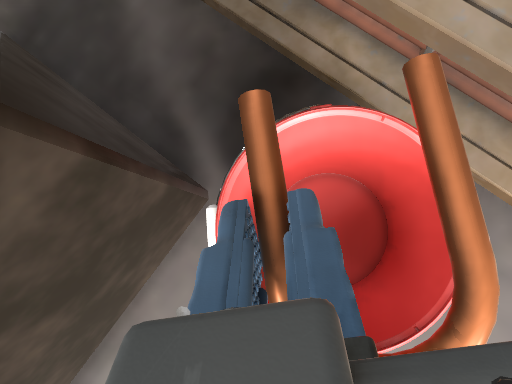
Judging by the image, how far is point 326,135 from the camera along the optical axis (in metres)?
0.515

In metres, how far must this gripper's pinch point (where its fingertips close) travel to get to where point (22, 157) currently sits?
0.182

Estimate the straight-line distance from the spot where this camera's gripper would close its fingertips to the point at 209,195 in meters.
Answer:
0.574

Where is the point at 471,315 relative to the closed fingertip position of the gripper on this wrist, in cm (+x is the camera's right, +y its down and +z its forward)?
(6.9, 3.1, -2.1)

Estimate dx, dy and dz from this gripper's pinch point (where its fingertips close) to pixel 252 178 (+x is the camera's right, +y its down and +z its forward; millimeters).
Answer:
(-9, -18, 3)

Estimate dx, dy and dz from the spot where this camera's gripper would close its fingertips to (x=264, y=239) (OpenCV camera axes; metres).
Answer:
(-0.004, 0.006, -0.003)

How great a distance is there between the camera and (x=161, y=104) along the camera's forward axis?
0.757 metres

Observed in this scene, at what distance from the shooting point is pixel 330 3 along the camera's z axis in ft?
2.022

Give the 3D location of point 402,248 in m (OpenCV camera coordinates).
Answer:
(0.222, 0.086, 0.587)

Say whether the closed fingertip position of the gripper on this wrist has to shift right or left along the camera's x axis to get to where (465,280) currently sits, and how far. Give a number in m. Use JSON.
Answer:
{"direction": "right", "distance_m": 0.069}

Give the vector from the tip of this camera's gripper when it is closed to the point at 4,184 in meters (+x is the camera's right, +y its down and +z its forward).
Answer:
(-0.168, -0.018, 0.090)

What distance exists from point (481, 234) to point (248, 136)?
0.097m

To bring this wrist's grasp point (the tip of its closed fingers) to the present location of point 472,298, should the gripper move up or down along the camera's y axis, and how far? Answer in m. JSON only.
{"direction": "down", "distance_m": 0.025}

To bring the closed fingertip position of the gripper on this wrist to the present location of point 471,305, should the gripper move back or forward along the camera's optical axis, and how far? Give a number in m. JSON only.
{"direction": "back", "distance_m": 0.020}

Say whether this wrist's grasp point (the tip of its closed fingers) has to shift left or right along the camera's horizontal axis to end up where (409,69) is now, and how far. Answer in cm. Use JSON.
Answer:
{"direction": "right", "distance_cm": 5.6}

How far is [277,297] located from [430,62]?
0.112 meters

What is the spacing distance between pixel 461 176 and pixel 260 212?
3.05 inches

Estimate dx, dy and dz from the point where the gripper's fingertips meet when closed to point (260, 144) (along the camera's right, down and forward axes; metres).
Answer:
(-0.005, -0.032, 0.003)

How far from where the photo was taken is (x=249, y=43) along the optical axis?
746 millimetres

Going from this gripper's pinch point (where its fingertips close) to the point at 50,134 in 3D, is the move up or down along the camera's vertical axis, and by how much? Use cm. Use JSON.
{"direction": "up", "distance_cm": 5.2}
